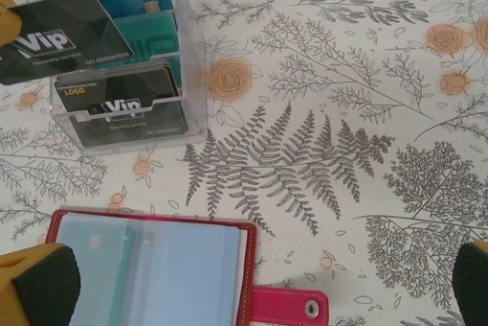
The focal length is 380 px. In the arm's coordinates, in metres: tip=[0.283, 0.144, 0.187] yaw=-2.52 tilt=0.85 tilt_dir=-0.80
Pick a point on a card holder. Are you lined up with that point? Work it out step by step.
Card holder: at (270, 305)
Where the gripper would land, going straight down: (309, 271)
Gap right in the picture ≈ -0.026 m
Gap up in the picture ≈ -0.021 m
Picture right, in the arm's axes = (cos(yaw), sin(yaw)) = (cos(-2.52), sin(-2.52)) = (-0.813, -0.582)
Picture up, in the arm's axes = (-sin(yaw), cos(yaw)) = (0.582, -0.813)
Move = gap right · picture right + gap up · picture up = -0.026 · (-0.813, -0.582) + (-0.021) · (0.582, -0.813) = (0.009, 0.032) m
New position = tip + move = (0.283, 0.144) + (0.009, 0.032) = (0.292, 0.176) m
Distance to move = √(0.009² + 0.032²) = 0.033 m
Lined up (within 0.02 m)? 0.033 ≥ 0.02, so no
